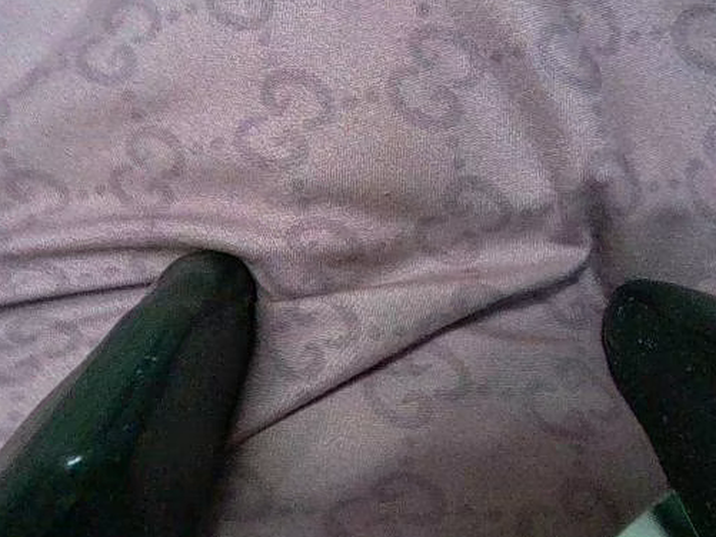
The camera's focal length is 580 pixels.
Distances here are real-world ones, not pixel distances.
> Distance from the spot at [469, 209] to the spot at [262, 397]?
4.5 cm
> camera to the spot at [469, 209] distance pls
9.3 cm
> Distance, the spot at [416, 432] to the spot at [542, 523]?
2.3 cm
> Estimate how far from the lens the spot at [623, 239] is.
9.8 cm
> What is the depth value of the spot at [633, 306]?
8.7 cm
> What distance is the spot at [262, 397] from the camera at?
9.3 cm
> How far do you reckon the spot at [623, 239] is from the spot at [662, 253]?
0.8 cm
